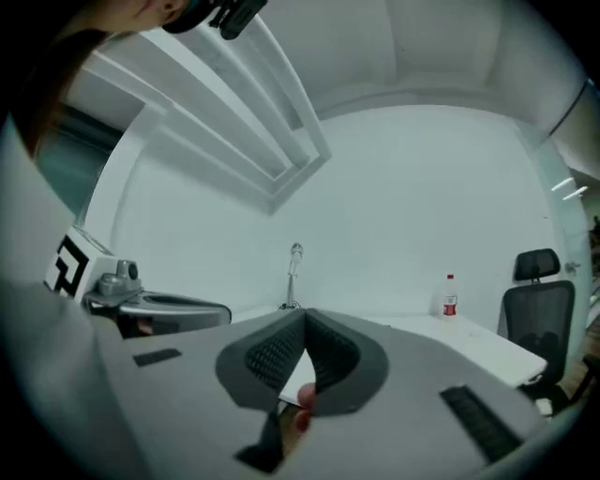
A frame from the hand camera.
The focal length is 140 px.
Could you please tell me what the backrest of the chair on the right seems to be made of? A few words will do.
Black mesh fabric
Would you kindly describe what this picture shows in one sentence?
A fisheye view of a white-walled room shows a grey device with a dark-lined opening in the foreground, with fingertips visible at it, and a white table, a bottle and a black chair beyond.
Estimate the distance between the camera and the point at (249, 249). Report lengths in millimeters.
913
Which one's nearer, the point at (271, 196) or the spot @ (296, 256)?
spot @ (296, 256)
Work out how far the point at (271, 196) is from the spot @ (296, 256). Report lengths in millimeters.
736
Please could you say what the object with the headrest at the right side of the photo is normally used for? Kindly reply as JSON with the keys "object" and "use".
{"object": "office chair", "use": "sitting on, usually while working at a desk"}
